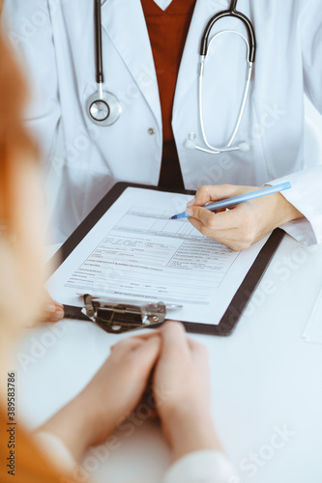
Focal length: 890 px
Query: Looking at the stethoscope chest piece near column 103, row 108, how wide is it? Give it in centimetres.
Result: roughly 4.7 centimetres
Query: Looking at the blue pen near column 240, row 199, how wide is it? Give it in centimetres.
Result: roughly 0.8 centimetres
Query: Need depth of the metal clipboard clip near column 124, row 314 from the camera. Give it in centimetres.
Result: roughly 91.6 centimetres
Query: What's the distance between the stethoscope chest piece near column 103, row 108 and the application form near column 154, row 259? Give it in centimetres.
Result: roughly 34.1 centimetres
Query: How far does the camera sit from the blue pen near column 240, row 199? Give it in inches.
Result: roughly 40.0 inches
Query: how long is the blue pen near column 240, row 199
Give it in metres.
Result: roughly 0.143 metres
